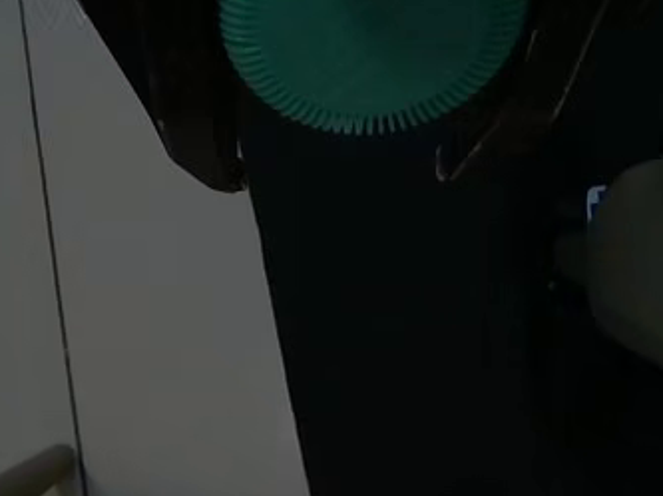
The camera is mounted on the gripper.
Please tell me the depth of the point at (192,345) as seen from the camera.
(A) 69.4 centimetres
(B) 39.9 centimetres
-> (A) 69.4 centimetres
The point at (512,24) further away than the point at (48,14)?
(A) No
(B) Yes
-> (A) No
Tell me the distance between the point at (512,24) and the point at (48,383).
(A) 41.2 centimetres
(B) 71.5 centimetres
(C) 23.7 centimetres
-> (B) 71.5 centimetres
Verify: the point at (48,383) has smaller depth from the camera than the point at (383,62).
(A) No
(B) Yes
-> (A) No
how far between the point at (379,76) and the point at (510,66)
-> 1.4 centimetres.
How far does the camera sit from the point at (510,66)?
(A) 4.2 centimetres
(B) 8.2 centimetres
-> (B) 8.2 centimetres
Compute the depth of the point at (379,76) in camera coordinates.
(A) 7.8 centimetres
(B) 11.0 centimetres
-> (A) 7.8 centimetres
